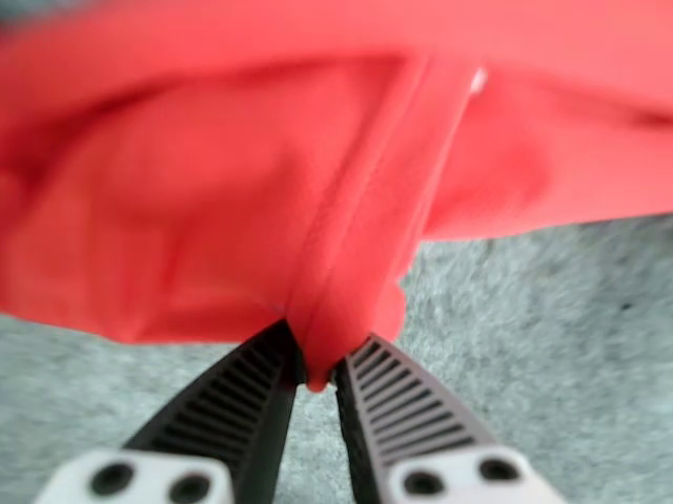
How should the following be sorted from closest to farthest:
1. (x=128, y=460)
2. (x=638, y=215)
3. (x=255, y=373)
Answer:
(x=128, y=460), (x=255, y=373), (x=638, y=215)

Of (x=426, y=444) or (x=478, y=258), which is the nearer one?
(x=426, y=444)

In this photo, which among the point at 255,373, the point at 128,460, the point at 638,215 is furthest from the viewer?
the point at 638,215

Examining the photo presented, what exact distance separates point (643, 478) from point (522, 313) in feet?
0.30

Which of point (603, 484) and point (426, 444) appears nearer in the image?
point (426, 444)

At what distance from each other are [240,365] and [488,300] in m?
0.11

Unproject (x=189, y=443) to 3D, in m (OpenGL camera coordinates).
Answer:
(-0.024, -0.034, -0.083)

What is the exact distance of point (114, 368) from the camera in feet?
0.65

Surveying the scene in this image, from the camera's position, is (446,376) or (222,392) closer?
(222,392)

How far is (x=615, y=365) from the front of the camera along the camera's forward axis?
0.610 ft

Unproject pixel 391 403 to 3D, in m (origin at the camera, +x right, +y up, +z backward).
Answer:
(0.012, -0.031, -0.094)

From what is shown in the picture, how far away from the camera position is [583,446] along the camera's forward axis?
0.632ft

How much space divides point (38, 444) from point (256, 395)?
16.5 centimetres

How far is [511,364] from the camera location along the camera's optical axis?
186mm

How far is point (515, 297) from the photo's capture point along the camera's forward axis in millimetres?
181

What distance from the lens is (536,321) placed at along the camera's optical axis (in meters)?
0.18

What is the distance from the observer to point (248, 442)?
3.37 inches

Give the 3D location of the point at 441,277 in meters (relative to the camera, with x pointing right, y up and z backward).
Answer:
(0.042, -0.012, -0.181)

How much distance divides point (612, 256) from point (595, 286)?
1.2 centimetres

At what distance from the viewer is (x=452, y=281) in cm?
18.1

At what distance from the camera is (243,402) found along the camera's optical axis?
3.79 inches

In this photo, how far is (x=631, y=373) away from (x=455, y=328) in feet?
0.23

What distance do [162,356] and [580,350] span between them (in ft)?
0.54
